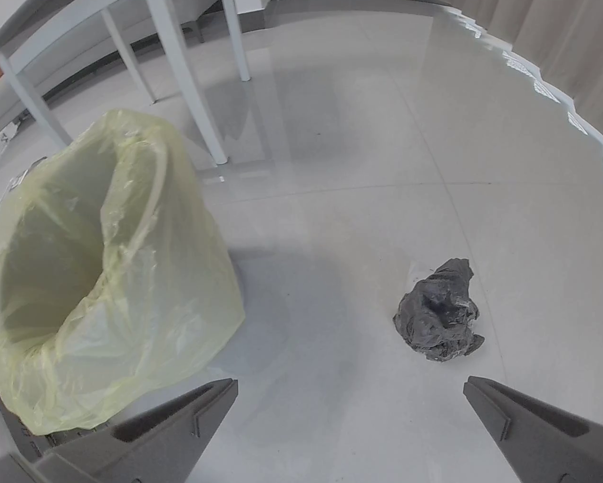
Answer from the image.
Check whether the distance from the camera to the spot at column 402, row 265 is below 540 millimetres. yep
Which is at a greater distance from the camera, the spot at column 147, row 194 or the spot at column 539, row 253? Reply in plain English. Of the spot at column 147, row 194 and the spot at column 539, row 253, the more distant from the viewpoint is the spot at column 539, row 253.
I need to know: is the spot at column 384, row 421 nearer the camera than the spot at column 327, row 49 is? yep
